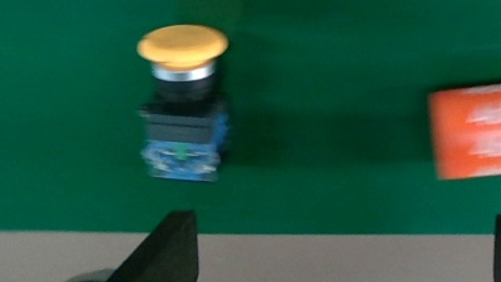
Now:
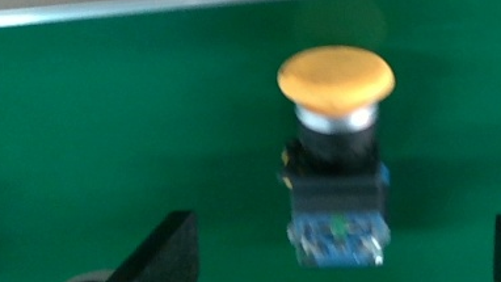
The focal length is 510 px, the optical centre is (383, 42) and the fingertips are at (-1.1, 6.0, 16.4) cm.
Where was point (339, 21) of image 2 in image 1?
[207, 7]
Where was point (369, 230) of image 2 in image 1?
[203, 156]
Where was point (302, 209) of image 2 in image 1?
[153, 137]
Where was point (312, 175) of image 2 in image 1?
[162, 113]
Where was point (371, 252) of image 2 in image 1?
[205, 172]
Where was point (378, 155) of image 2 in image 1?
[217, 105]
